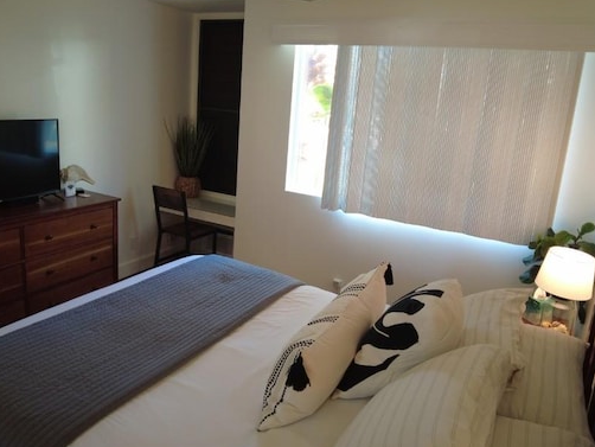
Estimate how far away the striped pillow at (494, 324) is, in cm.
176.5
